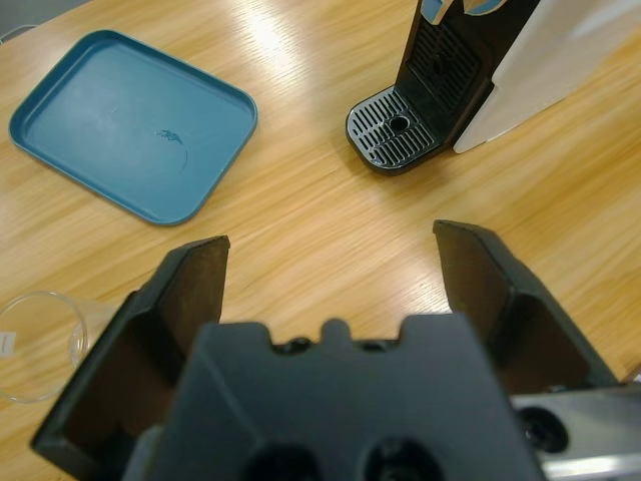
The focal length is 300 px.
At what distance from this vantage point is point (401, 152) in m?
0.297

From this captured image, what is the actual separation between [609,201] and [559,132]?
0.092 meters

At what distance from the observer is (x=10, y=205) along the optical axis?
29.5cm

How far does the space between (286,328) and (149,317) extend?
211 millimetres

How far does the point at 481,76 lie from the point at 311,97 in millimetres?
180

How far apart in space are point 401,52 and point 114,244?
379 mm

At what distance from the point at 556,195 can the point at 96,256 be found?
18.56 inches

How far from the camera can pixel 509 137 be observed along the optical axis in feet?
1.075

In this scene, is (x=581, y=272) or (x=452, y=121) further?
(x=581, y=272)

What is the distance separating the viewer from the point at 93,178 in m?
0.303

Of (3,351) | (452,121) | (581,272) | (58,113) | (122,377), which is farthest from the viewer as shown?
(58,113)

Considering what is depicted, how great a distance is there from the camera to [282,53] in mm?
345

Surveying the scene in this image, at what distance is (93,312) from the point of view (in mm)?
225

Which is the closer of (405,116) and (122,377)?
(122,377)

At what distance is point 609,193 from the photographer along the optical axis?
1.035 ft

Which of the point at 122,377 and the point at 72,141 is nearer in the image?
the point at 122,377

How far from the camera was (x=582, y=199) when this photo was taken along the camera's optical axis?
313 mm

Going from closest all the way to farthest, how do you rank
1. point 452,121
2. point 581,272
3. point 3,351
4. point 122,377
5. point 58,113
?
point 122,377, point 3,351, point 452,121, point 581,272, point 58,113

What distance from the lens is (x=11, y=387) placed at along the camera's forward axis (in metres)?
0.259

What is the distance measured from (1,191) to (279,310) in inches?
12.55

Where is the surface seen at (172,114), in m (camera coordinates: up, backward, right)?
(0.158, -0.323, -0.168)

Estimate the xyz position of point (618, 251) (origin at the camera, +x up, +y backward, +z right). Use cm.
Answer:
(0.9, -30.1, 30.0)

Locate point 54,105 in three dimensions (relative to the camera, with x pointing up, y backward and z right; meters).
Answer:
(0.171, -0.321, -0.303)
